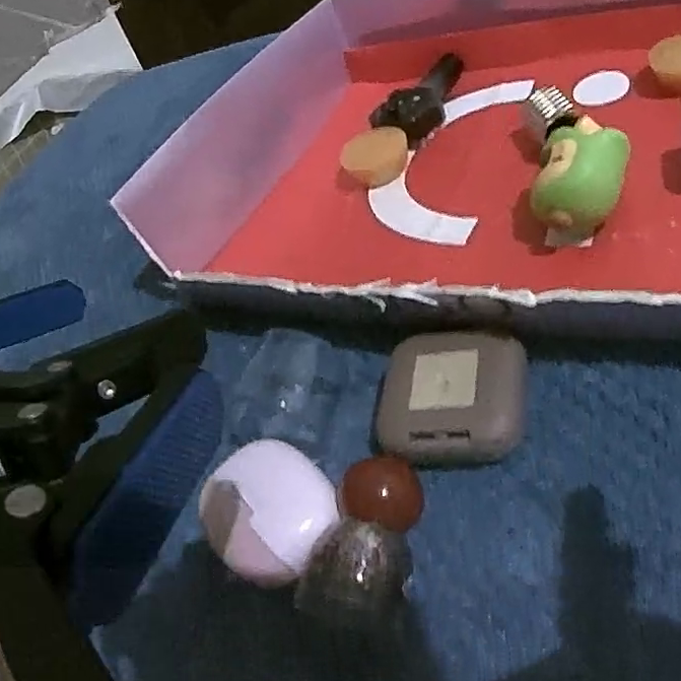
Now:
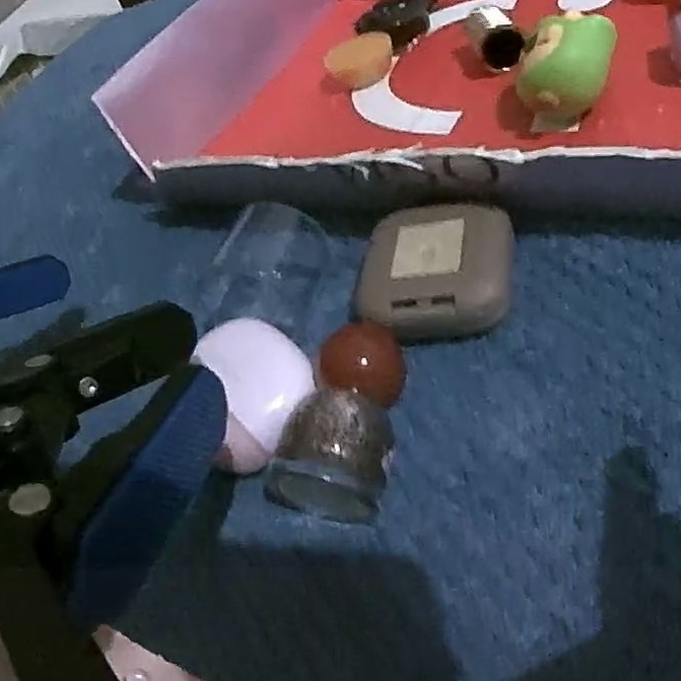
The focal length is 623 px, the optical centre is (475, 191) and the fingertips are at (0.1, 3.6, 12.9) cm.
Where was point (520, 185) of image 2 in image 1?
[532, 319]
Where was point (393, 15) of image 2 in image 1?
[408, 109]
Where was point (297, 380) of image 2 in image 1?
[322, 506]
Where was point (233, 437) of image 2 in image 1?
[260, 555]
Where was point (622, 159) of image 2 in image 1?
[631, 305]
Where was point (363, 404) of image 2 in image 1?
[384, 535]
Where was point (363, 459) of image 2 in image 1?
[385, 588]
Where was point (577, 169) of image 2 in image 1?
[588, 311]
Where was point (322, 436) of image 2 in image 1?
[346, 568]
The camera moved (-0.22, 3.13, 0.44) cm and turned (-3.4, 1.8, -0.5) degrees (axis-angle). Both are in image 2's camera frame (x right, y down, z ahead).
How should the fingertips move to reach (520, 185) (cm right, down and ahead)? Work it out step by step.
Same point in image 1: (532, 319)
Lens distortion: small
Without the rotation = (532, 319) rotated by (3.4, -1.8, 0.5) degrees = (511, 281)
Disparity in y = 281 - 185 = 96 px
Pixels from centre = 281 - 191 = 90 px
Depth = (focal length × move down - pixels from centre × move ahead) / disparity = (623 × 3.13 - 90 × 0.44) / 96 = (1949.99 - 39.6) / 96 = 1910.39 / 96 = 19.9 cm
Right of the camera = (x - centre x) × depth / focal length = (520 - 475) × 19.9 / 623 = 1.4 cm
Down from the camera = (y - centre y) × depth / focal length = (185 - 191) × 19.9 / 623 = -0.2 cm
Offset = (right, down, depth) - fingertips = (1.4, -0.2, 19.9) - (0.1, 3.6, 12.9) = (1.3, -3.8, 7.0) cm
Between the fingers? no
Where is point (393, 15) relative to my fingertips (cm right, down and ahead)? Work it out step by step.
Same point in image 1: (408, 109)
Lens distortion: too large to triangulate
Depth ≈ 33.4 cm
Right of the camera ≈ -4.6 cm
Down from the camera ≈ -9.8 cm
Offset = (right, down, depth) - fingertips = (-4.6, -9.8, 33.4) - (0.1, 3.6, 12.9) = (-4.7, -13.4, 20.5) cm
Between the fingers? no
